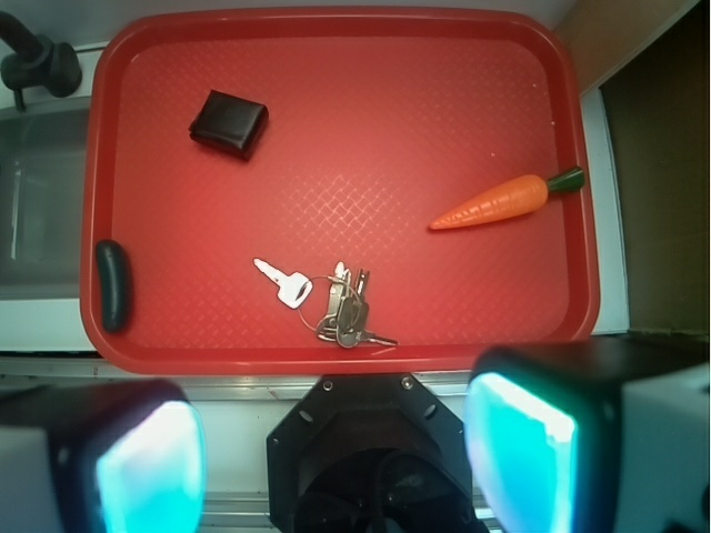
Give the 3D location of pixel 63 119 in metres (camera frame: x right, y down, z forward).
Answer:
(-0.245, -0.136, 0.306)

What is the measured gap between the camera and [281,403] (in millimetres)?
289

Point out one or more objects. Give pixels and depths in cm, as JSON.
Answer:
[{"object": "carrot", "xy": [498, 203], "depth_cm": 28.4}, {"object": "black box", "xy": [229, 123], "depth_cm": 28.4}]

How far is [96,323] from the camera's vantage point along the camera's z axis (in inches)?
10.91

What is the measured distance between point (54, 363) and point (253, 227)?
20.3cm

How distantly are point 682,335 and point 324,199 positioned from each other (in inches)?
11.62

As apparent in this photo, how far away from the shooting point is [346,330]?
0.287m

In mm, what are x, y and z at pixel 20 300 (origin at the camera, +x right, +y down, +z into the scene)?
(-273, 25, 294)

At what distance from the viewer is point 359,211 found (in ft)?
0.988

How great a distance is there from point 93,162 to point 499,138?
0.339 metres

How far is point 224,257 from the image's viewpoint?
0.297m

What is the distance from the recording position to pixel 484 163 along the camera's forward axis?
305 mm

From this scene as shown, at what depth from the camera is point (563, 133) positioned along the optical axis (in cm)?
30.1

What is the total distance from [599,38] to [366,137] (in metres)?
0.203

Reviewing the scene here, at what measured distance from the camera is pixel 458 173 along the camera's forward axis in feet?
0.999
